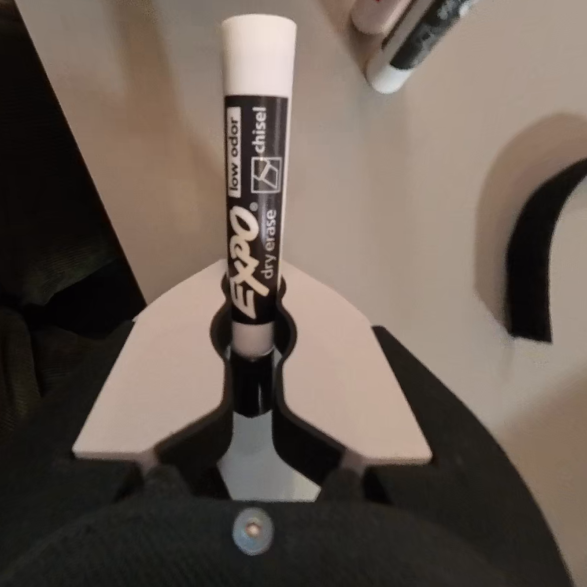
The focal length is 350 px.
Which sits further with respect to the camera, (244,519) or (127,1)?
(127,1)

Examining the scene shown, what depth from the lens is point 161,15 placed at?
143mm

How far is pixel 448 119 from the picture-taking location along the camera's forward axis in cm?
17.0

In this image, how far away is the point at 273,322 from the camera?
0.116m

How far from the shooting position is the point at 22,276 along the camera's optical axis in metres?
0.236

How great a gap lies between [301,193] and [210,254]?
0.159 ft

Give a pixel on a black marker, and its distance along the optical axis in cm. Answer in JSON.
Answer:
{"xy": [450, 13], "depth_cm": 11.8}

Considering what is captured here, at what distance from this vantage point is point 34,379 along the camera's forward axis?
7.93 inches

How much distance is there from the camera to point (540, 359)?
182mm

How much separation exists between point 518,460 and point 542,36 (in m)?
0.199

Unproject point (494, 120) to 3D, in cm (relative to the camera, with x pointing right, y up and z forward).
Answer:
(9.2, 8.0, 17.5)

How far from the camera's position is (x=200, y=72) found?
14.7 cm

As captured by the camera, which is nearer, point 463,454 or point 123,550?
point 123,550

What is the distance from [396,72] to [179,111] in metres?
0.091

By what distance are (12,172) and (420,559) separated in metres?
0.292

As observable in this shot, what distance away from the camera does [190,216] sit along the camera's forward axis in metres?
0.148

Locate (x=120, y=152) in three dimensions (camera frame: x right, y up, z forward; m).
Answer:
(-0.074, 0.060, 0.141)

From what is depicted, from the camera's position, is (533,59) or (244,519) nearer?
(244,519)
